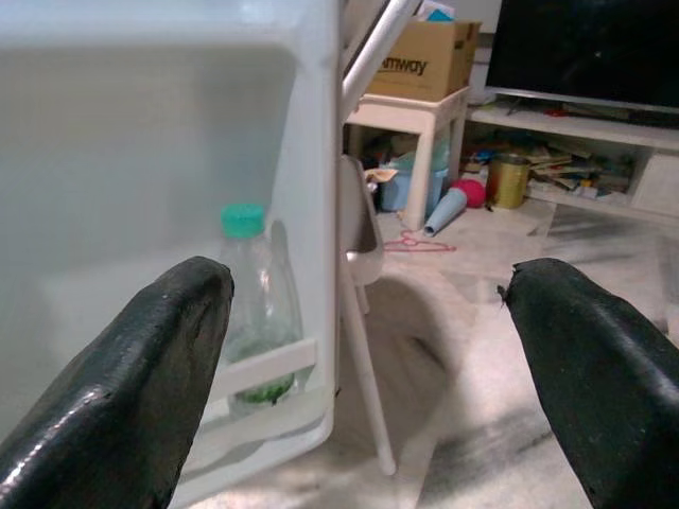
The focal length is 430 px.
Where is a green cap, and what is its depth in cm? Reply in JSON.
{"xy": [241, 217], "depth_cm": 30.1}
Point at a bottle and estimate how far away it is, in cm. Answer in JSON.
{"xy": [265, 323], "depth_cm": 38.3}
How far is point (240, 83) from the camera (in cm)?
25.8
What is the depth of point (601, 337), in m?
0.069
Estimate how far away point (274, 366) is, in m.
0.339
